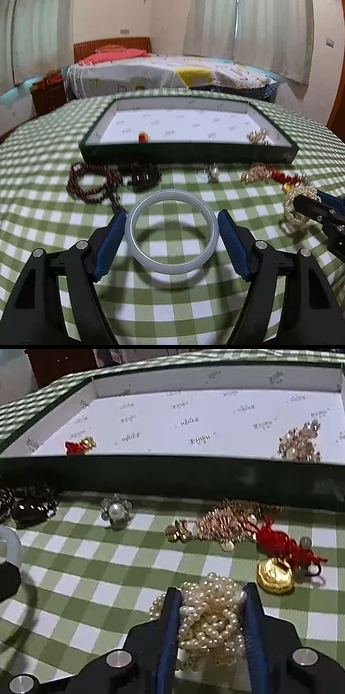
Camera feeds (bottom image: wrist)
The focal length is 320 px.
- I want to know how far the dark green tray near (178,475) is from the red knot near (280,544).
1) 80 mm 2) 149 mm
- 1
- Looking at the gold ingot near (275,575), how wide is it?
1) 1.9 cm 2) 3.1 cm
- 1
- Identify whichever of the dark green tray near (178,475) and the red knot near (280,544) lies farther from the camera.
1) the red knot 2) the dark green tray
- 2
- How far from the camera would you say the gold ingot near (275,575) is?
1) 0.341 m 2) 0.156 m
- 2
